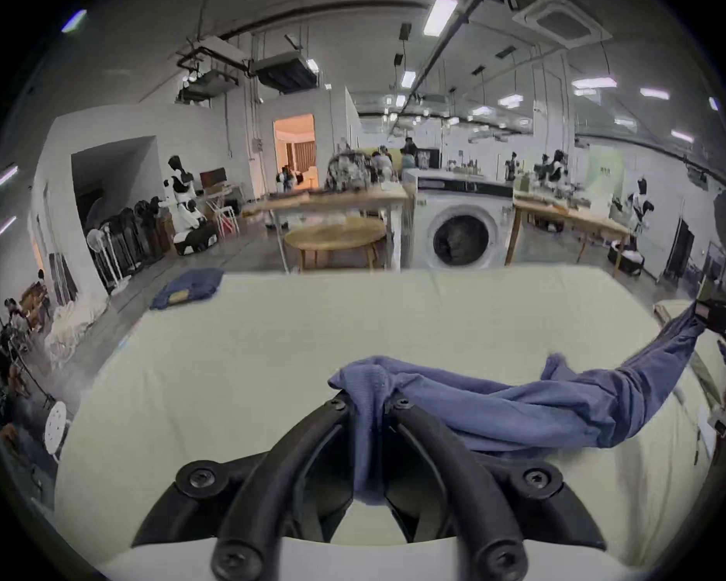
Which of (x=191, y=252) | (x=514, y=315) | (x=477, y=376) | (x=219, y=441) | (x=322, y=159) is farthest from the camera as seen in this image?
(x=322, y=159)

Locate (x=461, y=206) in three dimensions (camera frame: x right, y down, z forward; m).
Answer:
(0.518, -0.446, 1.044)

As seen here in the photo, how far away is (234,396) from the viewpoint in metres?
0.331

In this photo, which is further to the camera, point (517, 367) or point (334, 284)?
point (334, 284)

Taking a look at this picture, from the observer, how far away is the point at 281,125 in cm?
463.0

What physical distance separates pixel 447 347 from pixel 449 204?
0.880 metres

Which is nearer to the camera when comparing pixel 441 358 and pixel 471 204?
pixel 441 358

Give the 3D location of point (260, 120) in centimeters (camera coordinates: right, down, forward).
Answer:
(-275.7, -455.8, 436.4)

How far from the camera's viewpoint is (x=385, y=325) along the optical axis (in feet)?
1.629

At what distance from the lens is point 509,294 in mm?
572

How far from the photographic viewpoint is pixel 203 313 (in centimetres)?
53.7

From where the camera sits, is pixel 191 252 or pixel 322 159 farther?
pixel 322 159

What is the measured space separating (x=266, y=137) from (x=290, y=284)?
6.146m

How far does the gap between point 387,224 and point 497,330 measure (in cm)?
109.9

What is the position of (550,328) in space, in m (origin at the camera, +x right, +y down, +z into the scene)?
(0.482, 0.097, 0.430)

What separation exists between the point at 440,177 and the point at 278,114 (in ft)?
19.321

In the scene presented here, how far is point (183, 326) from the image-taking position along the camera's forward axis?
19.03 inches

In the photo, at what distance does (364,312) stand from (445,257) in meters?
0.894

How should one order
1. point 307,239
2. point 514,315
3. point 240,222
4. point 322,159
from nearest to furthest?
point 514,315 → point 307,239 → point 240,222 → point 322,159

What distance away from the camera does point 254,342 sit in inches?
17.94

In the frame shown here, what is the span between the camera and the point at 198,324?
495mm

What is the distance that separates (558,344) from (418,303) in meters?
0.384

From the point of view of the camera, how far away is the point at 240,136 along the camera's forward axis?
399.6 cm
